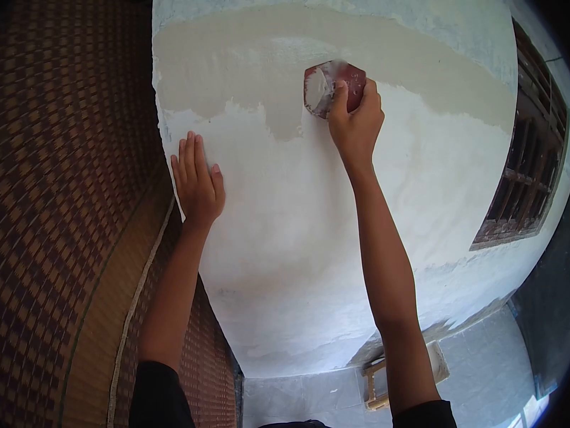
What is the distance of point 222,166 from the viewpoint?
1.222 feet

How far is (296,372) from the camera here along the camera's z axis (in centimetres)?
115.3

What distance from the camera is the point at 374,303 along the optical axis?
1.014ft

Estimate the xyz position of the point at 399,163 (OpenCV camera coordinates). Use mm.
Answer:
(235, -102, 394)

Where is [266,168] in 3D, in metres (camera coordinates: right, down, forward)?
(-0.032, -0.080, 0.385)

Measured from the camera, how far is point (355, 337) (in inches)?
34.46

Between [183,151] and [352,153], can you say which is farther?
[183,151]

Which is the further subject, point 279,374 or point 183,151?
point 279,374

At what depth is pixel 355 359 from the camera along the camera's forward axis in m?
1.10

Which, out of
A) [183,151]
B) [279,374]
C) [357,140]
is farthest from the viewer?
[279,374]

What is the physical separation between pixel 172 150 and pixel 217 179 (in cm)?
10.0

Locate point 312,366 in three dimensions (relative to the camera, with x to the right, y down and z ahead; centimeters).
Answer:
(19.0, 94.2, 111.2)

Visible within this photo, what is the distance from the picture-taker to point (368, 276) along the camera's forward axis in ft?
1.03

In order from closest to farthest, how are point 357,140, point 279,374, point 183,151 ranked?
point 357,140 < point 183,151 < point 279,374

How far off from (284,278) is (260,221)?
0.20 meters

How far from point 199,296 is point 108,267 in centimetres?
58.0

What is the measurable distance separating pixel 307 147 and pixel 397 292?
27.9 centimetres

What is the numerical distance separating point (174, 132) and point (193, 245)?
20.2 centimetres

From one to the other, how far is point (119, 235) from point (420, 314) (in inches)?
46.67

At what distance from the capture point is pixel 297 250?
0.50 meters

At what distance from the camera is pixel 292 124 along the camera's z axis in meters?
0.34

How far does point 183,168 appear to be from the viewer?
344 millimetres
